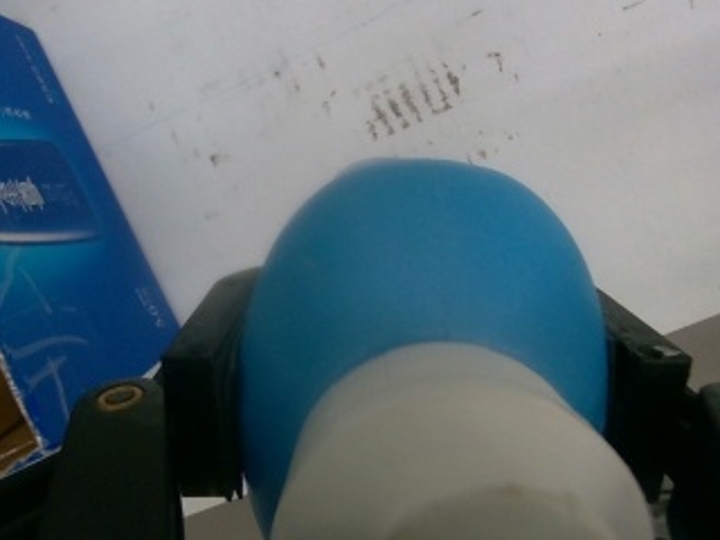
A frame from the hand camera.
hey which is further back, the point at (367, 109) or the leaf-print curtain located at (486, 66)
No leaf-print curtain in view
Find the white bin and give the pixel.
No white bin visible
Give a pixel on the bottle, and its distance along the optical axis in centimeters.
(424, 304), 7.2 centimeters
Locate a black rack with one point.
Not visible
